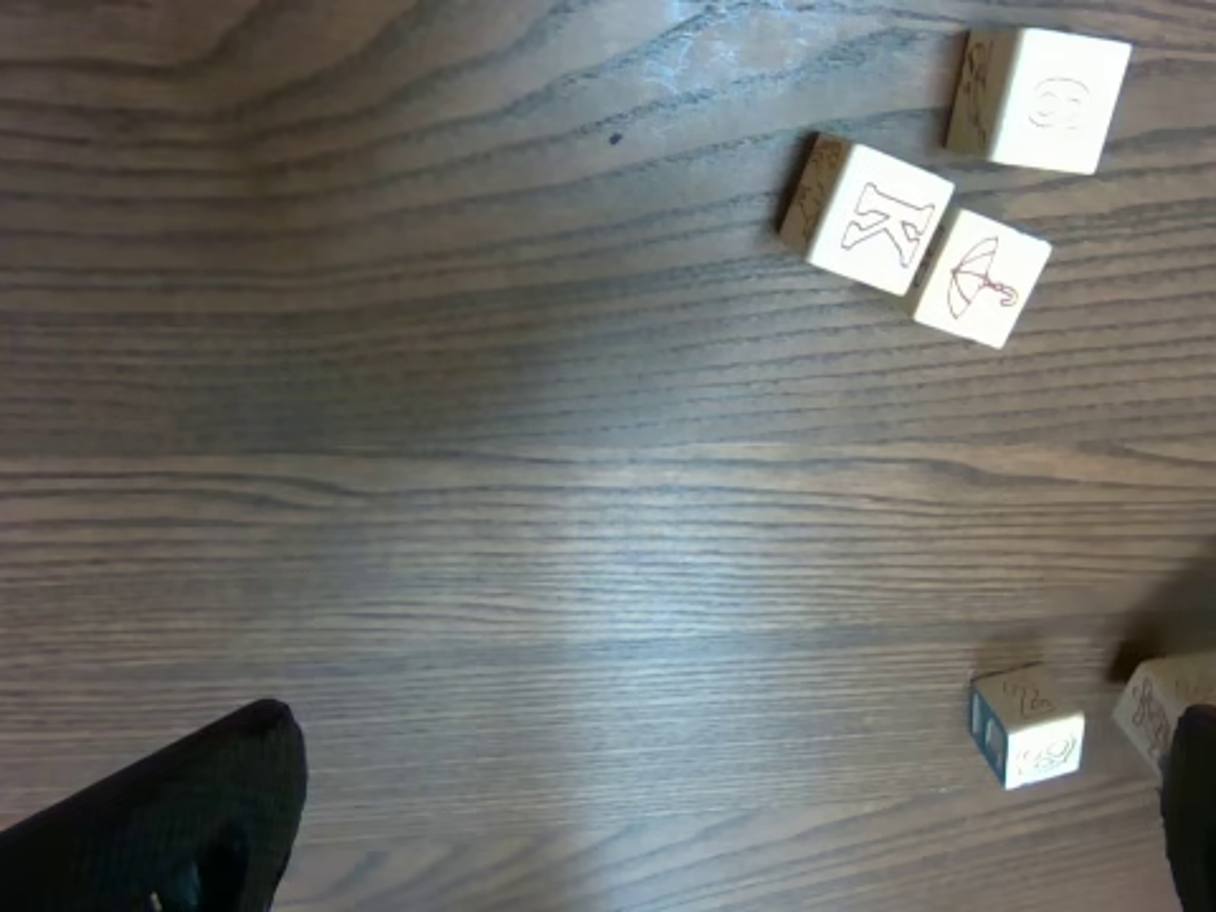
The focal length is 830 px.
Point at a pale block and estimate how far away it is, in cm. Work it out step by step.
Position in the image: (1042, 77)
Edge pixels: (958, 82), (1110, 112)
Span in the image = √((1110 − 958)² + (112 − 82)²) = 155 px
Physical span ≈ 3.8 cm
Depth = focal length × physical span / span in the image = 830 × 3.8 / 155 = 20.3 cm
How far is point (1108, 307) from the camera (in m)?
0.259
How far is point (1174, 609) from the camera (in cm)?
32.5
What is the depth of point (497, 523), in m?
0.250
